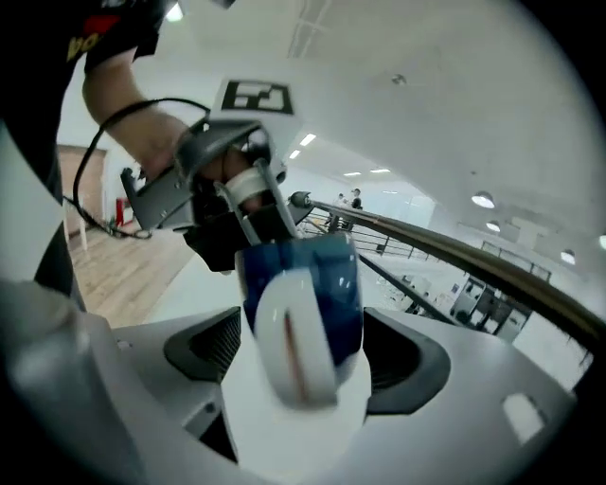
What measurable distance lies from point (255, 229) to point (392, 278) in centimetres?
62.0

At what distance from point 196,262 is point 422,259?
5755 millimetres

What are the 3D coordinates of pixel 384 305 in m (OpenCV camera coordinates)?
(0.248, 0.198, 0.376)

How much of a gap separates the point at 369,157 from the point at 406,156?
2.964ft

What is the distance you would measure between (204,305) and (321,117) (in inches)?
110.60

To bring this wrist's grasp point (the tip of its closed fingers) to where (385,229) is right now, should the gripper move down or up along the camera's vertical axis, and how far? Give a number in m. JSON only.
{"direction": "up", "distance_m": 0.100}

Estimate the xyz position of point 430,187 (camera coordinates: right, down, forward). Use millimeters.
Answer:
(3468, -1447, 2986)

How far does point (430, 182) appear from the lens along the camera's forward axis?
2.838 meters

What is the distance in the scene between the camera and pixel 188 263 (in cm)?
35.5

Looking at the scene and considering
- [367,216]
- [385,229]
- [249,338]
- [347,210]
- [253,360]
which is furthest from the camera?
[347,210]

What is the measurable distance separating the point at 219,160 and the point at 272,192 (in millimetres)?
53

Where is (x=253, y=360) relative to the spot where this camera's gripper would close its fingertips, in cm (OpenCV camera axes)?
(-7.0, 13.5, 7.1)

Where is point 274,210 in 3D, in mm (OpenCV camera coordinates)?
(-20, -21, 100)

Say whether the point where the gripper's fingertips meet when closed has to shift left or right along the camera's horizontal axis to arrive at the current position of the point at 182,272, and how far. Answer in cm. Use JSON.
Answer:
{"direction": "left", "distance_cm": 31.8}

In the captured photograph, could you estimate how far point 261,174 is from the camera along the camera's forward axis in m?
0.098

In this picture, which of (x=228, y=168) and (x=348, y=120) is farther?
(x=348, y=120)

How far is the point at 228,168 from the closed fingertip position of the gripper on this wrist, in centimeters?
12.1

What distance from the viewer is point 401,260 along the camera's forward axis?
11.705 ft

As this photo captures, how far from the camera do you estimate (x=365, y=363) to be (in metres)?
0.196

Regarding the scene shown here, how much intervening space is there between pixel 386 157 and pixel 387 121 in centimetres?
72.1

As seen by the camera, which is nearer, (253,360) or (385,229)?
(253,360)

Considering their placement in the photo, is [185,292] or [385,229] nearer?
[185,292]

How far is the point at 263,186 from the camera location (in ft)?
0.324

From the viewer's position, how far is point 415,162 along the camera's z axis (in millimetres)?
2474

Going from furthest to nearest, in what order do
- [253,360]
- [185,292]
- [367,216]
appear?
[367,216], [185,292], [253,360]

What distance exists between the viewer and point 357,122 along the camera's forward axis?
1.996 meters

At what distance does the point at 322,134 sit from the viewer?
213.4 cm
